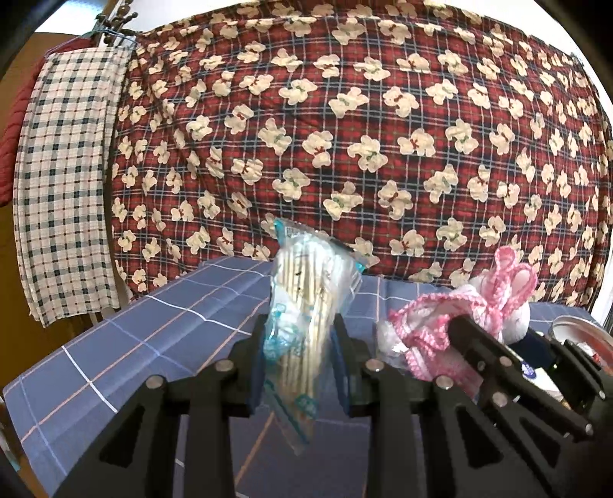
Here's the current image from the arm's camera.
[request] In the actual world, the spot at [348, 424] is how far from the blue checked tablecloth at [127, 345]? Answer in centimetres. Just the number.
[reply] 26.3
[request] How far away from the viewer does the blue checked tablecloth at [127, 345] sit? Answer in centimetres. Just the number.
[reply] 21.7
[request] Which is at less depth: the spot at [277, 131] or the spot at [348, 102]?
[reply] spot at [348, 102]
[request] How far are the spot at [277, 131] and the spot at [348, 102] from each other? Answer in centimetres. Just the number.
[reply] 15.6
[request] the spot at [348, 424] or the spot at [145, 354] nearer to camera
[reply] spot at [348, 424]
